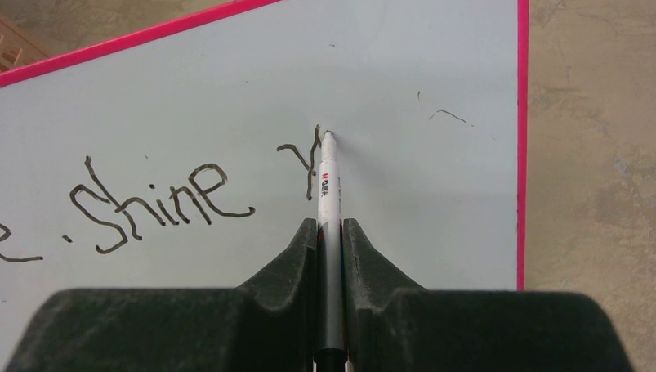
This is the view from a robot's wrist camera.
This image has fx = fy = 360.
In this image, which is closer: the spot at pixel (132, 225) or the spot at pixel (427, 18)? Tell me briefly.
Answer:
The spot at pixel (427, 18) is closer.
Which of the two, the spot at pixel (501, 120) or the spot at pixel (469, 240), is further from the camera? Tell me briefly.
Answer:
That's the spot at pixel (469, 240).
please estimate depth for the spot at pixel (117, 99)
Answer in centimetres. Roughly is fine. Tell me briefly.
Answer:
It's roughly 18 centimeters from the lens.
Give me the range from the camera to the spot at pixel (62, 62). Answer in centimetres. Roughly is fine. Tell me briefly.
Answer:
Looks like 17 centimeters.
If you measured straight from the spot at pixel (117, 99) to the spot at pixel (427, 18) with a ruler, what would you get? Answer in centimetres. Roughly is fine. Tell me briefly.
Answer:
About 16 centimeters apart.
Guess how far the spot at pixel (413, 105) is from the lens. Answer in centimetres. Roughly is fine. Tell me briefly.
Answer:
Around 19 centimeters.
